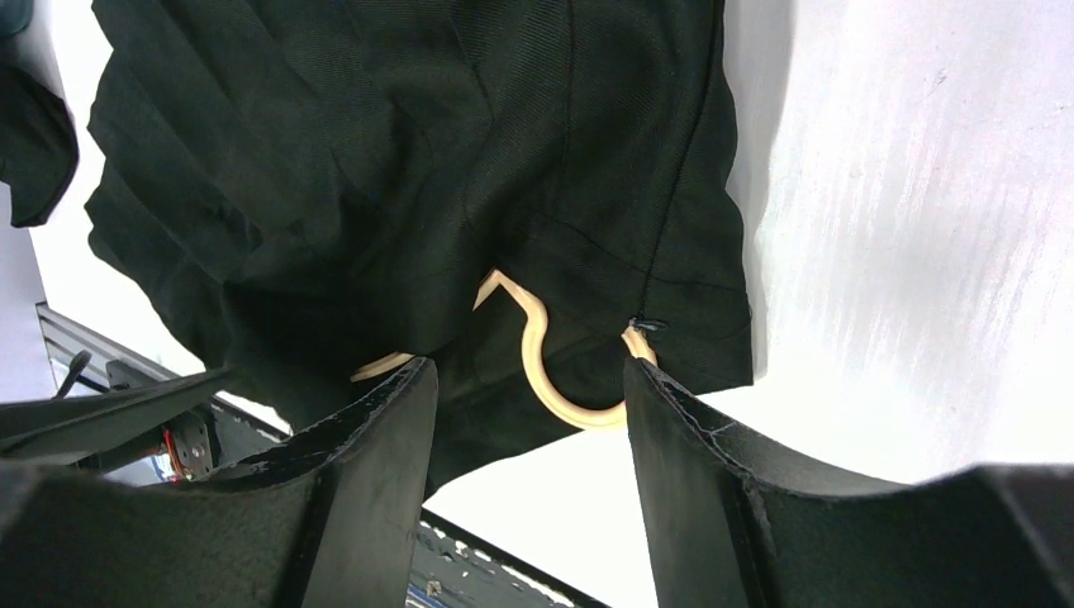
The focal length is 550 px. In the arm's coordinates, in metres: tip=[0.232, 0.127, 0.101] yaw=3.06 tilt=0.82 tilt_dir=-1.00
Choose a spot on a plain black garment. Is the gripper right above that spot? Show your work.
Plain black garment: pixel (367, 151)
Spot straight below the gripper: (644, 303)
Offset right in the picture: about -0.125 m
Offset up in the picture: about 0.058 m
Picture right, in the arm's axes = (cos(yaw), sin(yaw)) = (cos(3.06), sin(3.06)) = (-0.997, 0.082)
Picture up, in the arm's axes = (-sin(yaw), cos(yaw)) = (-0.082, -0.997)
Move = offset right * picture right + offset up * picture up = -0.125 * (-0.997, 0.082) + 0.058 * (-0.082, -0.997) = (0.120, -0.068) m
Goal = tip + move = (0.232, 0.127) + (0.120, -0.068) = (0.352, 0.059) m
Distance to move = sqrt(0.120^2 + (-0.068)^2) = 0.138 m
Lined up (within 0.02 m)? 0.138 >= 0.02, so no
